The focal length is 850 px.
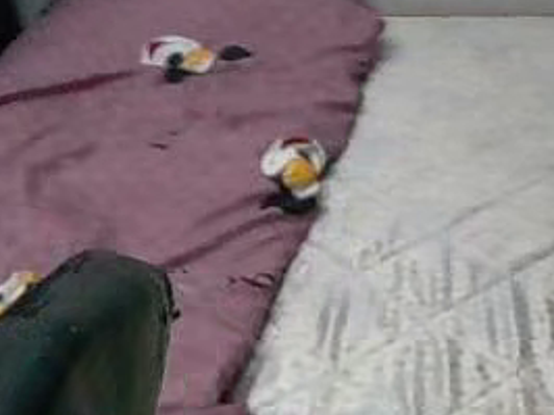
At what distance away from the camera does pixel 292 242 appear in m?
0.785

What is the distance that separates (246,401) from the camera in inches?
24.96

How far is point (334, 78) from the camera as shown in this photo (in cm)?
103.0

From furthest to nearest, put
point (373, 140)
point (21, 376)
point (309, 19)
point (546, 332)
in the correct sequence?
point (309, 19) > point (373, 140) > point (546, 332) > point (21, 376)

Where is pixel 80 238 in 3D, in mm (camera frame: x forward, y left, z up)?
(798, 176, -29)

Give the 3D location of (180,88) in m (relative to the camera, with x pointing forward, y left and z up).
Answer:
(1.034, 0.113, 0.140)

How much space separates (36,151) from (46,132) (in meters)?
0.043

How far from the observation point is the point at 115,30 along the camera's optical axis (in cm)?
113.2

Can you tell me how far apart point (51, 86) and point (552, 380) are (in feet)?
2.318

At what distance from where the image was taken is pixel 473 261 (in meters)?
0.742

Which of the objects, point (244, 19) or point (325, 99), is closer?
point (325, 99)

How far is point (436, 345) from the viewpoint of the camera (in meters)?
0.659

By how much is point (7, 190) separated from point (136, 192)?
139 mm

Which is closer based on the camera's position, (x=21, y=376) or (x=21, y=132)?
(x=21, y=376)

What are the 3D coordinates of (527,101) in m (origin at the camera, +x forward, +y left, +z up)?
(0.993, -0.300, 0.127)

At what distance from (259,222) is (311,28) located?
0.404 metres

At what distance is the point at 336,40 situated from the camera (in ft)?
3.572

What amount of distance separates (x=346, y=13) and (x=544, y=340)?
0.614 meters

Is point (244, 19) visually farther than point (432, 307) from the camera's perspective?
Yes

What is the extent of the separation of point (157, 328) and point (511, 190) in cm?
77.5

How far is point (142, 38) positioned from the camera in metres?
1.115

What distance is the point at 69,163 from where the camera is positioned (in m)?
0.916

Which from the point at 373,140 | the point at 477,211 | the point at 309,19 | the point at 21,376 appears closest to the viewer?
the point at 21,376
